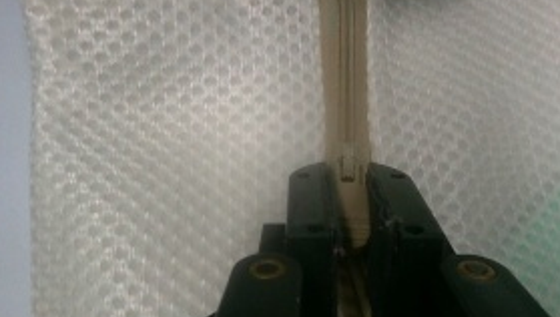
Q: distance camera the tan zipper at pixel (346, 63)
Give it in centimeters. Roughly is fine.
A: 11 centimeters
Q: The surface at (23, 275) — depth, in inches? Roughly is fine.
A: 4 inches
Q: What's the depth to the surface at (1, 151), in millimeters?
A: 121 millimeters
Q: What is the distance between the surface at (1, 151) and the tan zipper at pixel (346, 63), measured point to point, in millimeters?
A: 95 millimeters
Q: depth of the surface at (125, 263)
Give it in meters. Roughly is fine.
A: 0.11 meters
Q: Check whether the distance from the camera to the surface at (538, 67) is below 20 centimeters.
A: yes
